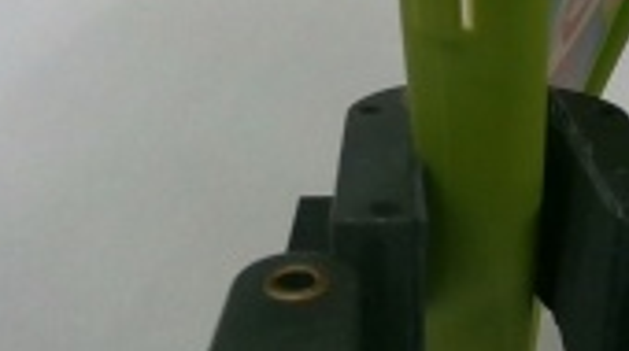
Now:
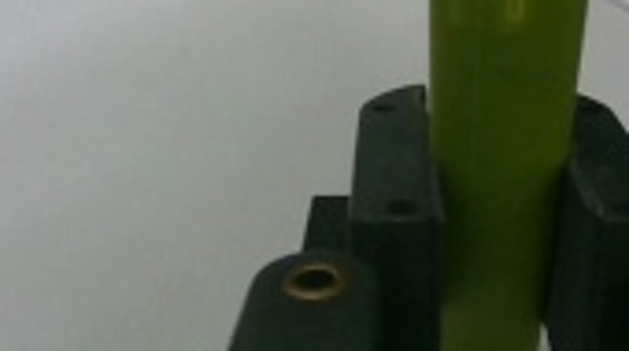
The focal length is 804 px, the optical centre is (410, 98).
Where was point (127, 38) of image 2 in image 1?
out of view
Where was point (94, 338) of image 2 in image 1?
out of view
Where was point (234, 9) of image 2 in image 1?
out of view
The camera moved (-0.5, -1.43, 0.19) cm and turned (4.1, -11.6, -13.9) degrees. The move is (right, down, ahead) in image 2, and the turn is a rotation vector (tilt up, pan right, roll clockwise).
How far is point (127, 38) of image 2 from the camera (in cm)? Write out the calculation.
Match in image 1: out of view, so can't triangulate
Depth ≈ 25.2 cm
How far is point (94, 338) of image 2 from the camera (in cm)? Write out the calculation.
Match in image 1: out of view, so can't triangulate
Depth ≈ 18.1 cm
